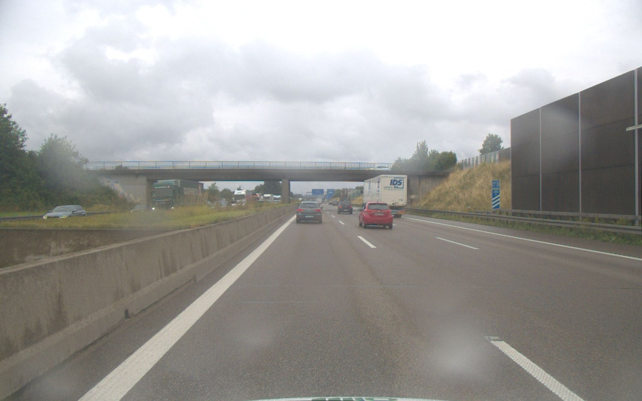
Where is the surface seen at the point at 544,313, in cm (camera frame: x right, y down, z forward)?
(310, 158, 767)

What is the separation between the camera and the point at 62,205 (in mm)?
71129

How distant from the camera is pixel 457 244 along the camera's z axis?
20488mm

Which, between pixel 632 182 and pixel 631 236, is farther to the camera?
pixel 632 182

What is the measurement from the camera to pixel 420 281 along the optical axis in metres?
10.6

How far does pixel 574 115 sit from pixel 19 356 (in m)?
30.2

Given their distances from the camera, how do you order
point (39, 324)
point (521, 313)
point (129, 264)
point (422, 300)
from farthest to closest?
point (422, 300)
point (521, 313)
point (129, 264)
point (39, 324)

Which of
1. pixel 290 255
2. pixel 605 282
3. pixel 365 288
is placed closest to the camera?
pixel 365 288

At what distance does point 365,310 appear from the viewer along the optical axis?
26.0 ft

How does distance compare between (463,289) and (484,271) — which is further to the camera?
(484,271)

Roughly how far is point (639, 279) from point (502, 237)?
1386cm

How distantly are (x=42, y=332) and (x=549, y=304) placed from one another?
7.04 m

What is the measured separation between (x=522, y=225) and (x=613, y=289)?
82.7 ft

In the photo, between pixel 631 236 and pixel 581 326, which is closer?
pixel 581 326

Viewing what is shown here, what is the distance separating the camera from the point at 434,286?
10.0 m

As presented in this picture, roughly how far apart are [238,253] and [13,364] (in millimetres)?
11600

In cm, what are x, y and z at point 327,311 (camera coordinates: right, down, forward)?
(2, 156, 775)

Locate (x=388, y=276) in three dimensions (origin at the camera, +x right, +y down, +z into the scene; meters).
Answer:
(1.32, 1.61, 11.52)

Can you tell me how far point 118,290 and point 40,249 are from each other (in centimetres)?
502

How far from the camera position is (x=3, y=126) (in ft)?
239

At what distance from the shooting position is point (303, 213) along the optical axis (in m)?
34.0

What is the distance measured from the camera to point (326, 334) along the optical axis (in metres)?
6.32

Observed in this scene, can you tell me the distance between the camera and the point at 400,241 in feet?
71.1
